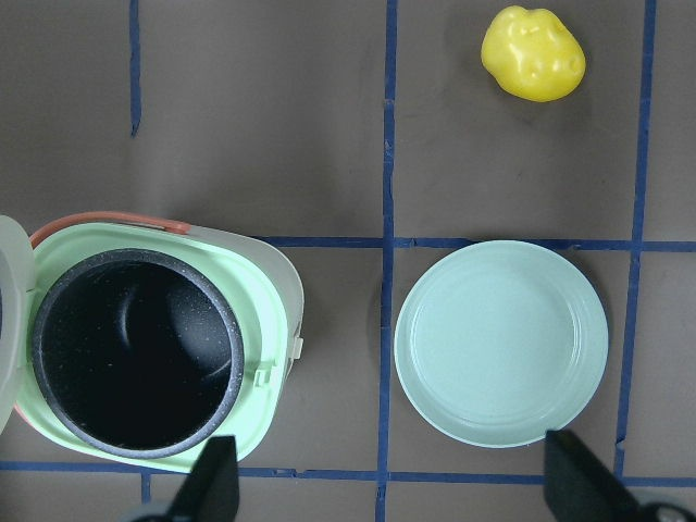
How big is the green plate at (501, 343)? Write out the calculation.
Real span ≈ 20.1 cm
Opposite edges: (395, 344), (607, 344)
Apparent span = 607 - 395 = 212 px
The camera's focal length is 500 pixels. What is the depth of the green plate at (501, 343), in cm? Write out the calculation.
Depth = focal length × real span / apparent span = 500 × 20.1 / 212 = 47.4 cm
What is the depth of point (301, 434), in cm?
51.3
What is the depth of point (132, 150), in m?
0.488
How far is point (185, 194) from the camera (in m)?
0.491
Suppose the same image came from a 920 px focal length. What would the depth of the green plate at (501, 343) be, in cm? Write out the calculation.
Depth = focal length × real span / apparent span = 920 × 20.1 / 212 = 87.2 cm
